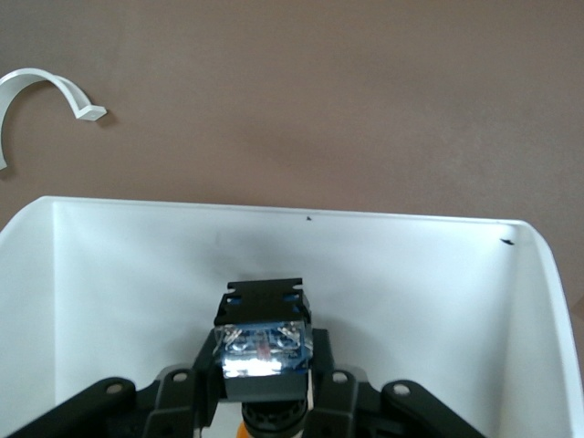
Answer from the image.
Please report the distance between the lens and the yellow button at (265, 351). -> Around 0.132 metres.
Report the depth value at the spot at pixel (244, 149). -> Close to 0.397 metres.
Which one is closer up, the spot at pixel (561, 169) or the spot at pixel (268, 224)? -> The spot at pixel (268, 224), it seems.
Tell me the distance from the viewpoint to the spot at pixel (57, 133). -> 0.449 metres or so.
Straight-line distance, the yellow button at (265, 351) to the spot at pixel (268, 224)? -> It's about 0.053 metres.
